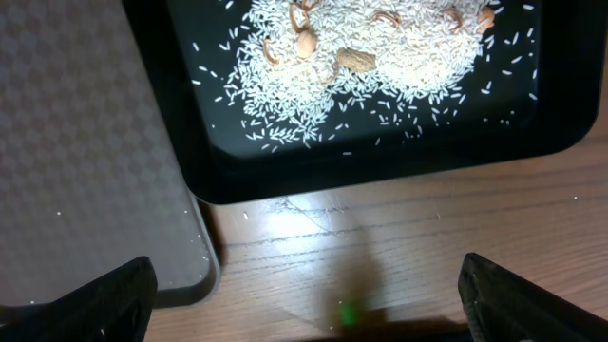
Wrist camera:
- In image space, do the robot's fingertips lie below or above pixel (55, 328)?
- above
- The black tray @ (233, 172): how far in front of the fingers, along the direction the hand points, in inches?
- 6.4 inches
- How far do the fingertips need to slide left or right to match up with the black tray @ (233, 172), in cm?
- left: 5.8 centimeters
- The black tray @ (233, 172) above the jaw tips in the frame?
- yes
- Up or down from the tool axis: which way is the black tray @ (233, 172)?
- down
